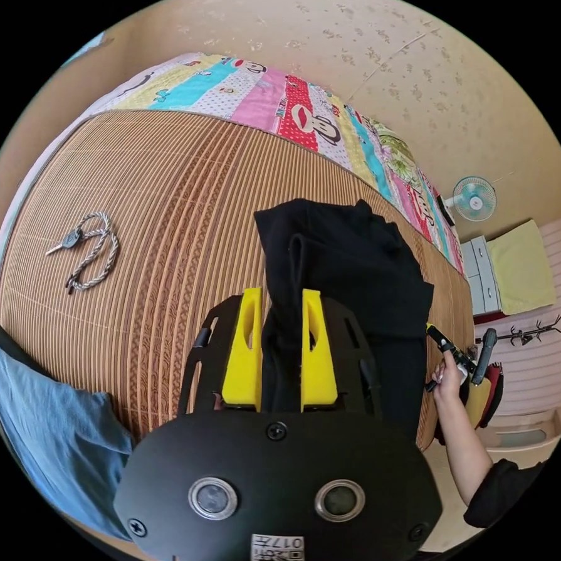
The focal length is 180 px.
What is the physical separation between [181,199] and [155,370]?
26.0 centimetres

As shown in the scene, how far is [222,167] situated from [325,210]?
218 mm

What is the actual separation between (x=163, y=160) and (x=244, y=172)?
16.1 cm

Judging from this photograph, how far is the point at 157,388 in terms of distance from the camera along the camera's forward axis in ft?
0.570

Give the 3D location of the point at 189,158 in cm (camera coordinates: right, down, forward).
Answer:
(-17.3, -23.6, 26.7)

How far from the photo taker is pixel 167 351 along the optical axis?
195 millimetres

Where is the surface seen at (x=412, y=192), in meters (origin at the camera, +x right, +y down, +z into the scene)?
(0.767, -0.531, 0.790)

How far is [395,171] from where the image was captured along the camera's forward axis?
765 millimetres

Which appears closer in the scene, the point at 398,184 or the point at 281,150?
the point at 281,150

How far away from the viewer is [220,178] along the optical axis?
0.285 metres

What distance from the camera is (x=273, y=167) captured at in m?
0.343

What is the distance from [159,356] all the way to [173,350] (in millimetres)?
23

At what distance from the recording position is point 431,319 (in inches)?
20.66

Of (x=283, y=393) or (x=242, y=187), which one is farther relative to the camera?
(x=242, y=187)

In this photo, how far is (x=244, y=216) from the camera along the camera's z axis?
29.0 centimetres

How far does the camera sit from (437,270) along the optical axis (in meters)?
0.661

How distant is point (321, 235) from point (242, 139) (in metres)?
0.297

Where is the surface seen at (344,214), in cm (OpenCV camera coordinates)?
(13.6, -14.2, 35.1)

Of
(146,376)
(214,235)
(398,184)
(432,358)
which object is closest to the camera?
(146,376)

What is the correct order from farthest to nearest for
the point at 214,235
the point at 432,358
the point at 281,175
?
the point at 432,358 > the point at 281,175 > the point at 214,235

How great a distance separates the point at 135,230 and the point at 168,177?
0.112m

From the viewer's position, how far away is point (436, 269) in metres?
0.657
